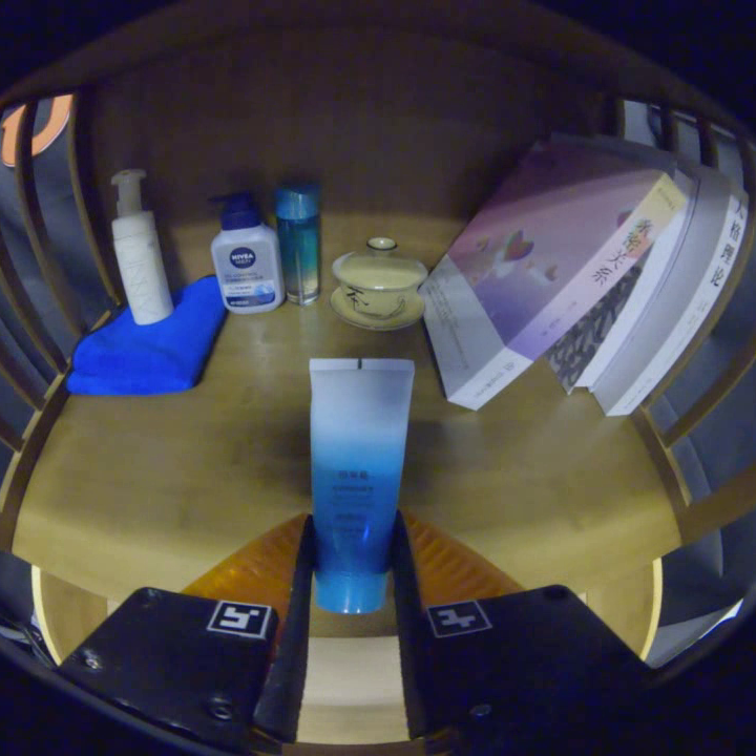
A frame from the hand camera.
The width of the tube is 32 mm.
